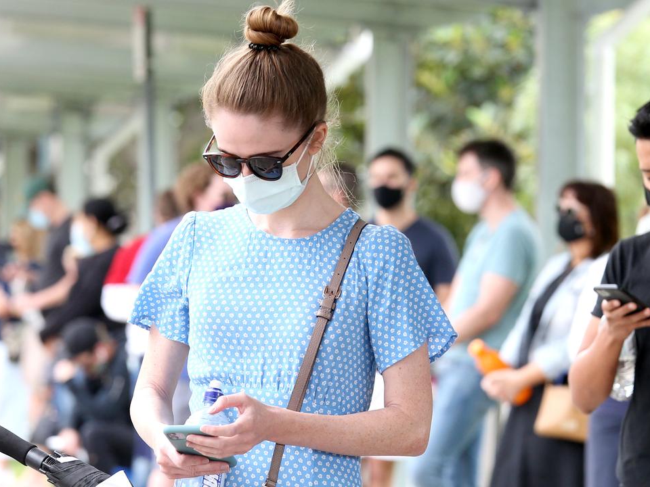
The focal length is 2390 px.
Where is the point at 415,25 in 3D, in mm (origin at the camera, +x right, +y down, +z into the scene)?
(617, -1491, 16342)

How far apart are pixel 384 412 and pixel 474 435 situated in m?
7.34

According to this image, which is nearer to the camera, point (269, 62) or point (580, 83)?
point (269, 62)

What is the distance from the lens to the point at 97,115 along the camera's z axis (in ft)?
86.5

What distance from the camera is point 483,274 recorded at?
1144 centimetres

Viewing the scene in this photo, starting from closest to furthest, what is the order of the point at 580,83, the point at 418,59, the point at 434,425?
the point at 434,425
the point at 580,83
the point at 418,59

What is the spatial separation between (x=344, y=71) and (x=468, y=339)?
7935 millimetres

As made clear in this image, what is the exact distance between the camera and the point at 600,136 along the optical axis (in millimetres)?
14440

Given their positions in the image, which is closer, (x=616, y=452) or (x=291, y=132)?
(x=291, y=132)

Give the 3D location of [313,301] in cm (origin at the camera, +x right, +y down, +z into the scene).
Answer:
(-2, 11, 450)

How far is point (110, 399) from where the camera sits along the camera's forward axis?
552 inches

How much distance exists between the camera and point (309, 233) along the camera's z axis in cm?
464

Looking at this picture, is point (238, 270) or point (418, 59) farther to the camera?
point (418, 59)

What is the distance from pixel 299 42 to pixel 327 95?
0.81 ft

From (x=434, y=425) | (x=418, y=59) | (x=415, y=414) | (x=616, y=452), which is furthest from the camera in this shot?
(x=418, y=59)

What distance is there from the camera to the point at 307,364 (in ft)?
14.4

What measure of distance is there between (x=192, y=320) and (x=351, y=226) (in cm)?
36

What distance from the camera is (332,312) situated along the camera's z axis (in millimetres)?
4461

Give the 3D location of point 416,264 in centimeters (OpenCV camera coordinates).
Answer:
(17, 4, 459)

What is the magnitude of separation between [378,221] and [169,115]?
990cm

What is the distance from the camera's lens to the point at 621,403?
7962 millimetres

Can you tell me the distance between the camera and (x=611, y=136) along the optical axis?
14409mm

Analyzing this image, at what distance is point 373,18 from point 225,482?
39.0 feet
